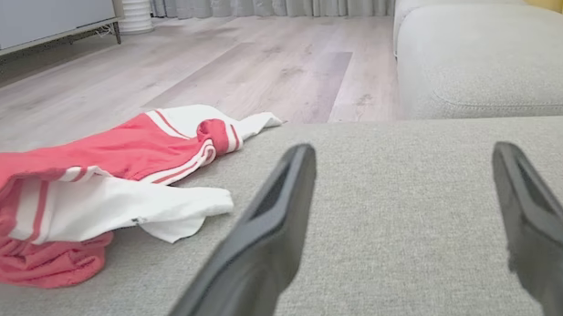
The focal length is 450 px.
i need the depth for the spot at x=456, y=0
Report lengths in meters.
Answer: 1.56 metres
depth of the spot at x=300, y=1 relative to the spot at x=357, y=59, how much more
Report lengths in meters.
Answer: 1.43 metres
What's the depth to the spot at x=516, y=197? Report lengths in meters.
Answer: 0.08 metres
